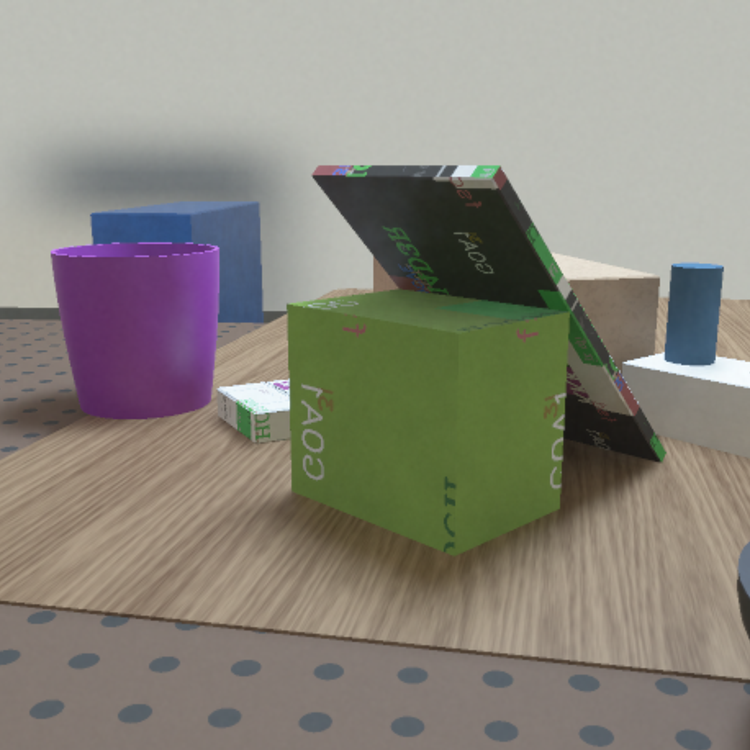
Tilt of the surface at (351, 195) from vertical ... 45 deg
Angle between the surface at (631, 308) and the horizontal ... 90 deg
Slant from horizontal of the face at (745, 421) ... 90 deg
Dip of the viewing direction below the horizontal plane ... 13 deg
